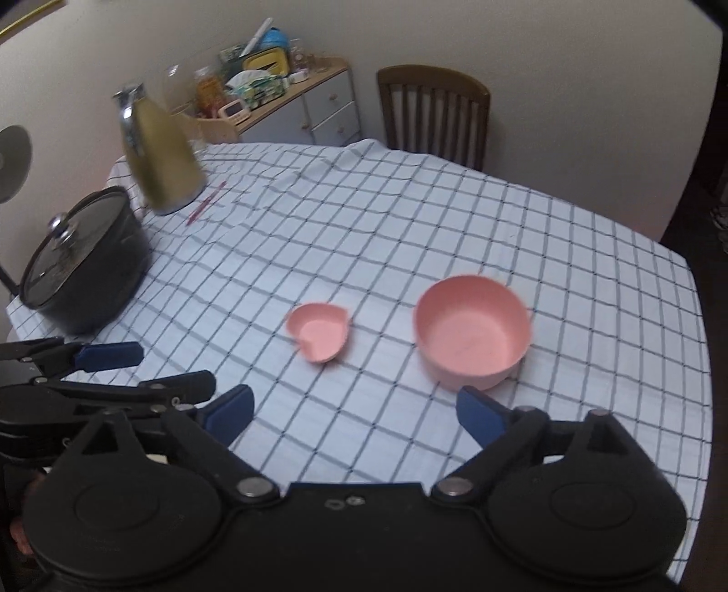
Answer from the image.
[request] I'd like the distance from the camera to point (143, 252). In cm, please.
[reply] About 48.3 cm
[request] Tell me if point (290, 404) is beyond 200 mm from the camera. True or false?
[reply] True
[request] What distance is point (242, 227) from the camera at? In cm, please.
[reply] About 51.8 cm
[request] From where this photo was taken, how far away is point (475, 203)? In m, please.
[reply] About 0.481 m
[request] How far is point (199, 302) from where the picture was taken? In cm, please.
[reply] About 43.7 cm
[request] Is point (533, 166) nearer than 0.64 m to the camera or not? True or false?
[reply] False
